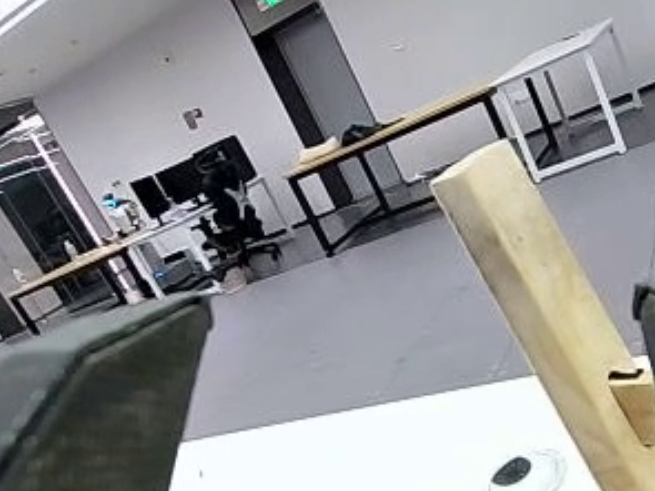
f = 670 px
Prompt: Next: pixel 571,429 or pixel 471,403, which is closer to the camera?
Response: pixel 571,429

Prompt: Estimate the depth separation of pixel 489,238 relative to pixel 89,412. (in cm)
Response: roughly 13.9 cm

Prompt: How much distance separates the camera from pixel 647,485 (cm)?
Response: roughly 20.8 cm

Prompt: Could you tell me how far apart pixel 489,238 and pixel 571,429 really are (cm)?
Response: roughly 7.0 cm

